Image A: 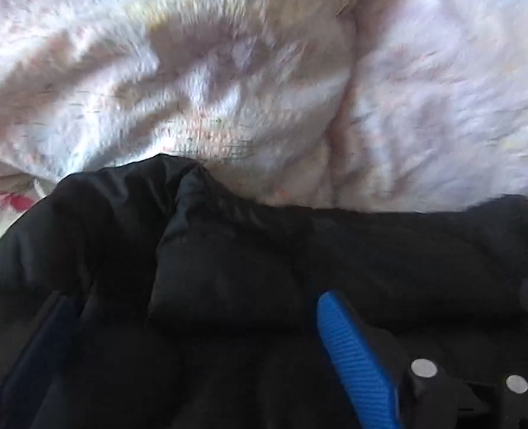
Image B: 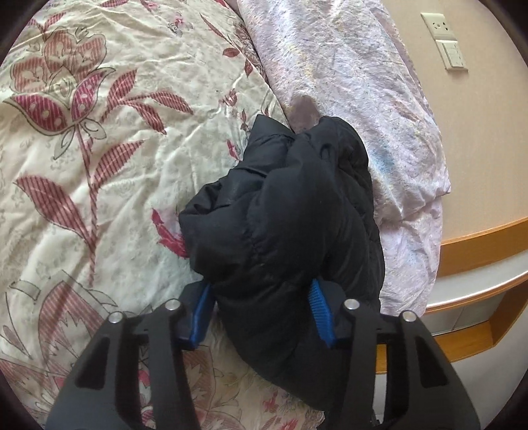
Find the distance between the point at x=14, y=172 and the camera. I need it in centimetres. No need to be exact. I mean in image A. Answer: It's 19 cm away.
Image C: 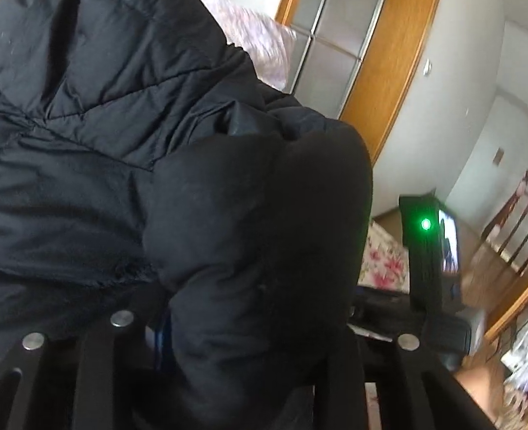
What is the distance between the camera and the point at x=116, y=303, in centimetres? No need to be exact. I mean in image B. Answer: Around 7 cm.
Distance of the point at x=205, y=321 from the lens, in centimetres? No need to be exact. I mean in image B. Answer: The point at x=205, y=321 sits about 8 cm away.
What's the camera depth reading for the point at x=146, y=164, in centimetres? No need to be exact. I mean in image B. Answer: Estimated at 10 cm.
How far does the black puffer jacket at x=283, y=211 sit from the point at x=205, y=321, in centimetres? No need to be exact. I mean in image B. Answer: Roughly 6 cm.
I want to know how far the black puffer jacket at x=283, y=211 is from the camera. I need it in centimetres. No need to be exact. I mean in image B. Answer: It's 10 cm away.
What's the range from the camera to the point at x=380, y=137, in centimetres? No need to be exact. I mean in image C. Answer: Approximately 148 cm.
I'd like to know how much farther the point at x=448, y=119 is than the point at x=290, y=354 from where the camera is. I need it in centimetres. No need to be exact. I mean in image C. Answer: By about 193 cm.
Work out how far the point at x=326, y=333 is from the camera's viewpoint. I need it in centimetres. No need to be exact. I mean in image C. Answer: Its depth is about 9 cm.
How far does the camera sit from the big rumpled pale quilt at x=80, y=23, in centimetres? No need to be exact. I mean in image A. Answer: Depth: 14 cm.
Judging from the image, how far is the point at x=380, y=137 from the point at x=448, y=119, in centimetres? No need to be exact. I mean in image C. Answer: About 110 cm, straight-line.
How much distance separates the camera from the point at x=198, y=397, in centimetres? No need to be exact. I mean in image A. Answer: That's 10 cm.
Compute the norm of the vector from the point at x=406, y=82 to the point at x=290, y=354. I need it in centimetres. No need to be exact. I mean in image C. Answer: Straight line: 159 cm.
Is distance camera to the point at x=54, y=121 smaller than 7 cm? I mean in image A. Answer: Nope.
